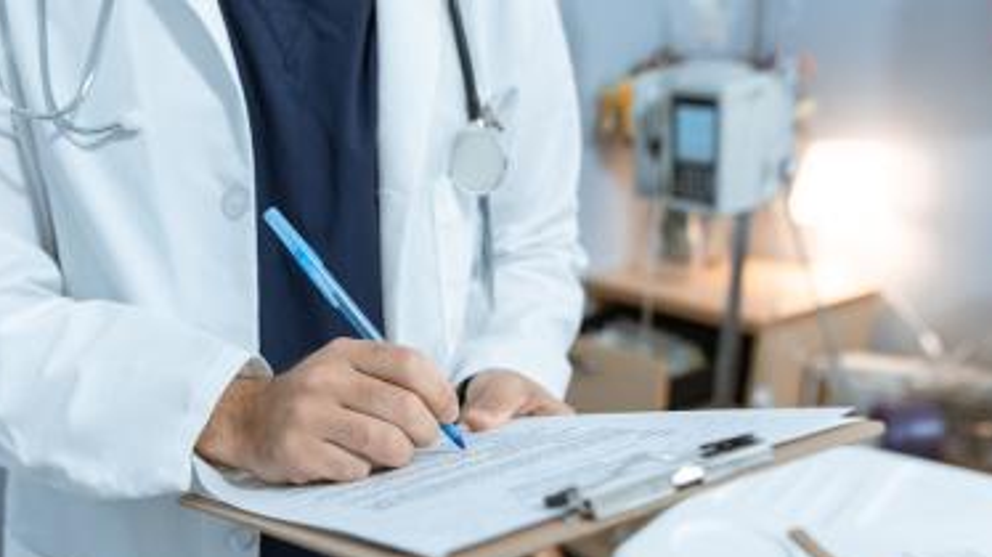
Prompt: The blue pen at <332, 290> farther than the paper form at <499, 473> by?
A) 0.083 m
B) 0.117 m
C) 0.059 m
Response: B) 0.117 m

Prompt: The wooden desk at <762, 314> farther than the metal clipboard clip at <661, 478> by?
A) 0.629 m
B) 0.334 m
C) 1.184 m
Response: C) 1.184 m

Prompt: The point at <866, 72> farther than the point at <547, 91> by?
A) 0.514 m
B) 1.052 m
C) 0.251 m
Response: B) 1.052 m

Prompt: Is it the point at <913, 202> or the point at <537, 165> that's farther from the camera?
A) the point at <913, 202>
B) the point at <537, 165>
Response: A) the point at <913, 202>

